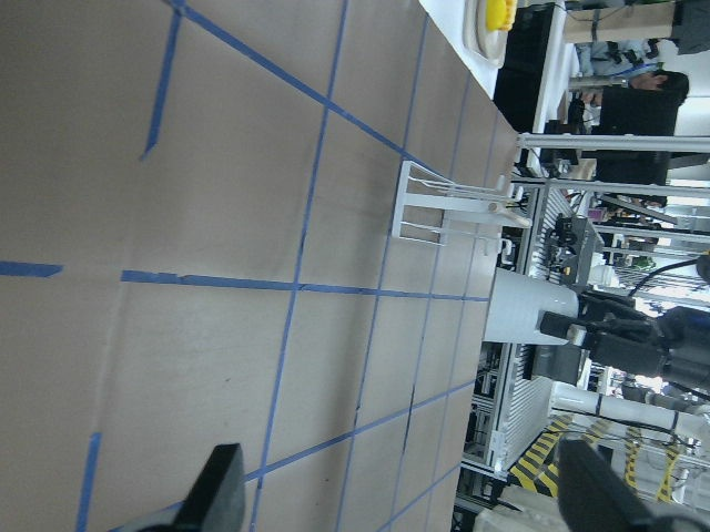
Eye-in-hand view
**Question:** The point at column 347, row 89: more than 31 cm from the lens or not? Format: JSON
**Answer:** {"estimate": true}

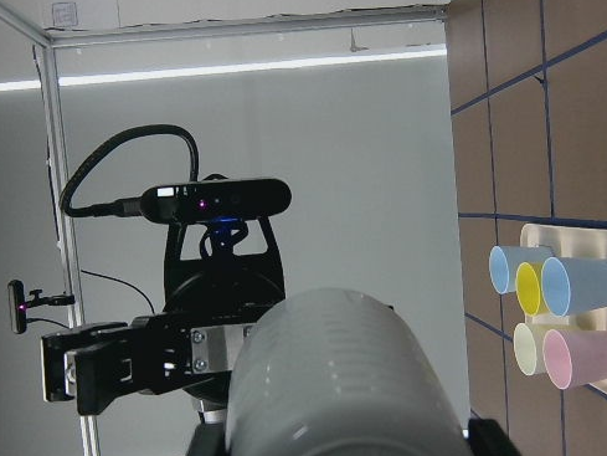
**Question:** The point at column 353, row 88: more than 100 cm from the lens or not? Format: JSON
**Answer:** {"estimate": true}

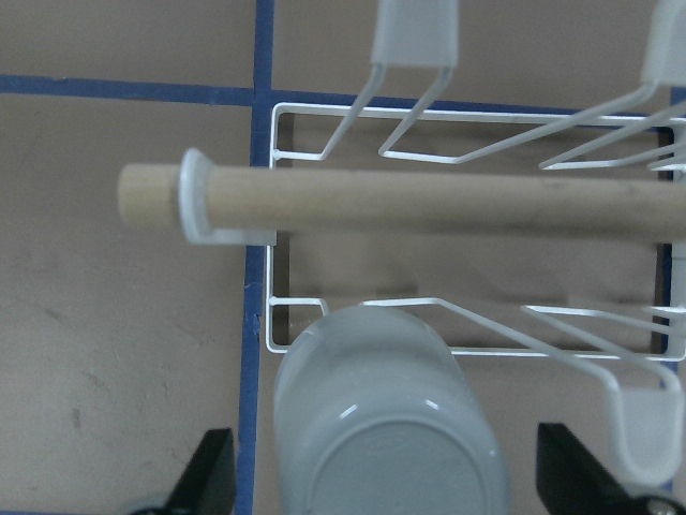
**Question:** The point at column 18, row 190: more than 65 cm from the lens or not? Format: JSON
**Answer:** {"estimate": false}

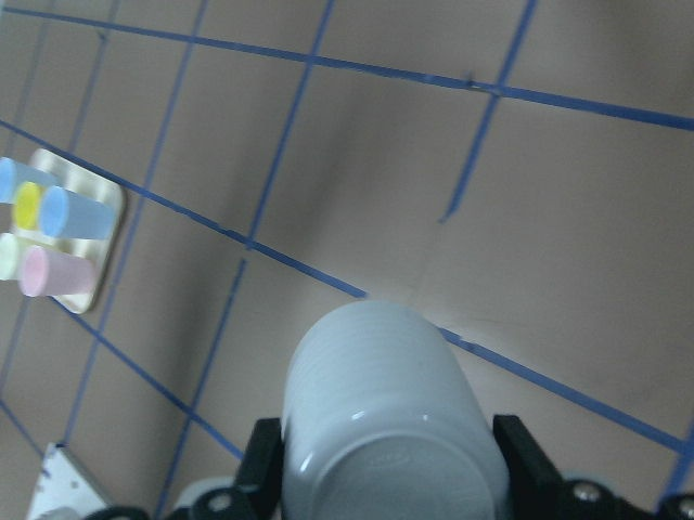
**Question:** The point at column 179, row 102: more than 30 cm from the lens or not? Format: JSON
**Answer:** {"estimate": true}

